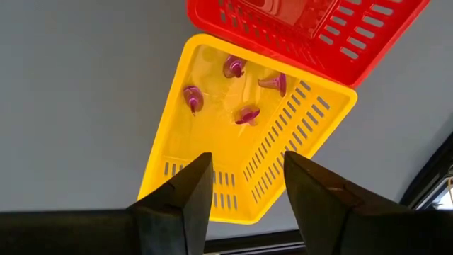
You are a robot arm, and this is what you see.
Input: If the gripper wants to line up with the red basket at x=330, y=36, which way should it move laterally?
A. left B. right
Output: B. right
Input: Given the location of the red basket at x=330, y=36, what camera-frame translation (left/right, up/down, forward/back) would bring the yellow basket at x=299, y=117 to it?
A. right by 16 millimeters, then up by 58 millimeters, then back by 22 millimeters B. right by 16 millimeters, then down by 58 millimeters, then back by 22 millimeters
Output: A. right by 16 millimeters, then up by 58 millimeters, then back by 22 millimeters
